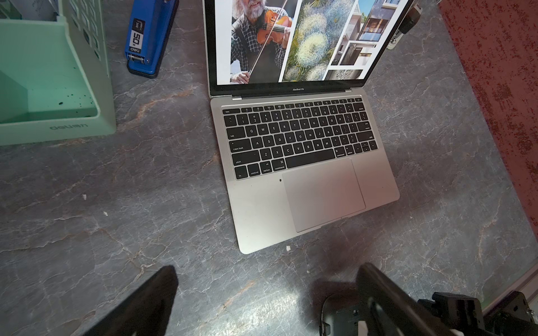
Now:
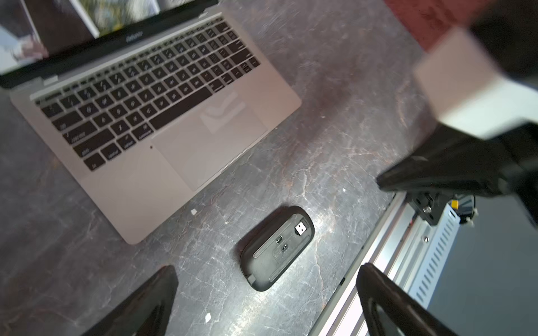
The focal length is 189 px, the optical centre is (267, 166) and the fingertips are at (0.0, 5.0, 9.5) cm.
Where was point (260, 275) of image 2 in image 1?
out of view
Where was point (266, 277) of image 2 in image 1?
out of view
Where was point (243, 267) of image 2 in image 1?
[322, 317]
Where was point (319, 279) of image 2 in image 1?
out of view
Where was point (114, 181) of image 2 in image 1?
[248, 195]
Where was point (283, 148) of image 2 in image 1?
[370, 229]
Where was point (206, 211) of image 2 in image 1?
[296, 253]
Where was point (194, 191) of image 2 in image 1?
[297, 232]
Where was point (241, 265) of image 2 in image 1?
[312, 315]
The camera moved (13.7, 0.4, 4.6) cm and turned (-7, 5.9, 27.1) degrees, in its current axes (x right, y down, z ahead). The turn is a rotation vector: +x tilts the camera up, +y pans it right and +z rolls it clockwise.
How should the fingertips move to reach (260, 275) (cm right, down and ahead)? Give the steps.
In image 1: out of view, so can't triangulate
Estimated depth ~ 22.3 cm
Right of the camera ~ -0.8 cm
Down from the camera ~ 12.1 cm
From the fingertips = (right, down, depth) - fingertips = (-0.8, 12.1, 22.3) - (0.0, 5.0, 9.5) = (-0.8, 7.1, 12.8) cm
Would closing now pinch that exact spot? no
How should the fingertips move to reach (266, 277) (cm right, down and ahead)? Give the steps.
In image 1: out of view, so can't triangulate
Estimated depth ~ 22.5 cm
Right of the camera ~ -0.1 cm
Down from the camera ~ 12.4 cm
From the fingertips = (right, down, depth) - fingertips = (-0.1, 12.4, 22.5) - (0.0, 5.0, 9.5) = (-0.1, 7.4, 13.0) cm
Would closing now pinch that exact spot? no
